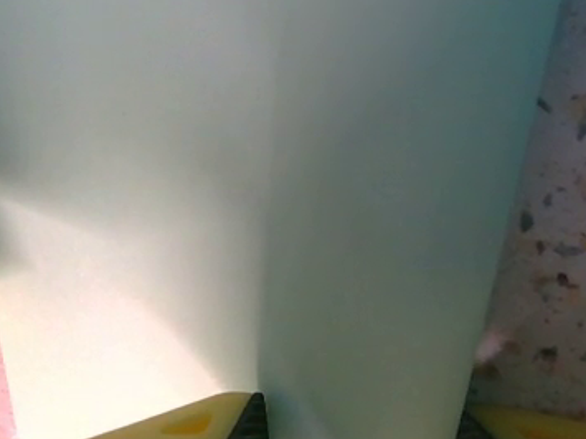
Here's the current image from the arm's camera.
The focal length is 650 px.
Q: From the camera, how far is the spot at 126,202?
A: Somewhere near 9.9 cm.
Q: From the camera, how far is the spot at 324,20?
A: Somewhere near 7.1 cm.
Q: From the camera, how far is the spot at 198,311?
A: Somewhere near 10.1 cm.
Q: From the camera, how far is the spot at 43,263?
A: Somewhere near 11.5 cm.
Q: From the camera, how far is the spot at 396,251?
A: Somewhere near 7.9 cm.
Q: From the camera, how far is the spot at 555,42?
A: Somewhere near 6.1 cm.
